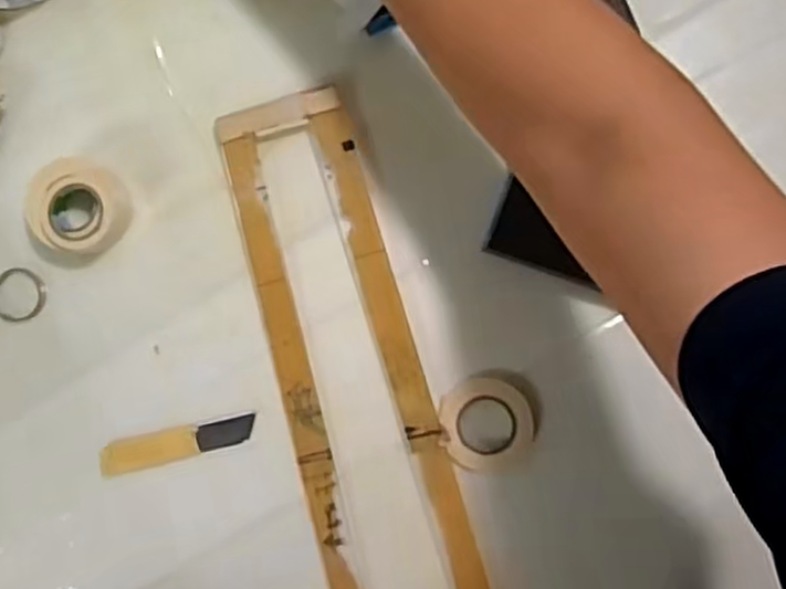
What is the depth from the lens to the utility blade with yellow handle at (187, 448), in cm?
49.0
